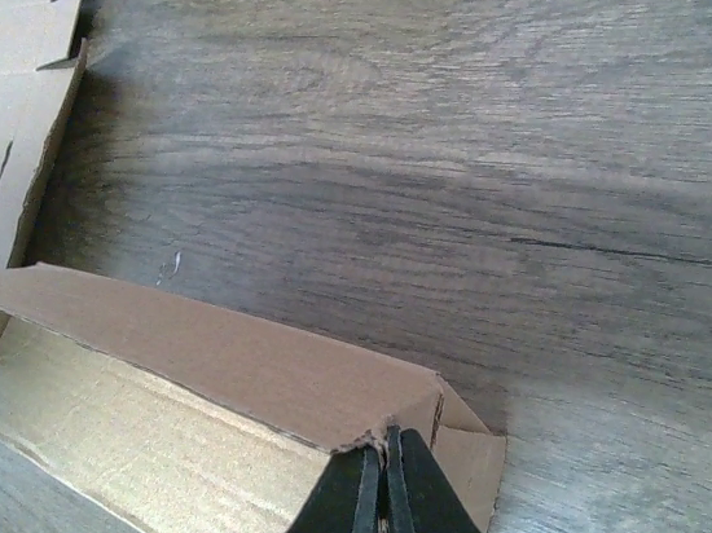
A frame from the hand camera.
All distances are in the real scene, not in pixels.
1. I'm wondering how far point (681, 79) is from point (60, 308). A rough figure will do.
237 millimetres
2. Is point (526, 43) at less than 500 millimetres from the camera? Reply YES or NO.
YES
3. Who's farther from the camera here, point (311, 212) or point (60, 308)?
point (311, 212)
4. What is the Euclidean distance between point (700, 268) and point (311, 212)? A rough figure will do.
169 millimetres
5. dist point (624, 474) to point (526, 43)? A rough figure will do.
181 millimetres
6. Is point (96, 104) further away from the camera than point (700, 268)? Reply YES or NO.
YES
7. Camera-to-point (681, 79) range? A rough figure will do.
189 millimetres
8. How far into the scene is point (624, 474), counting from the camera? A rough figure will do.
169 millimetres
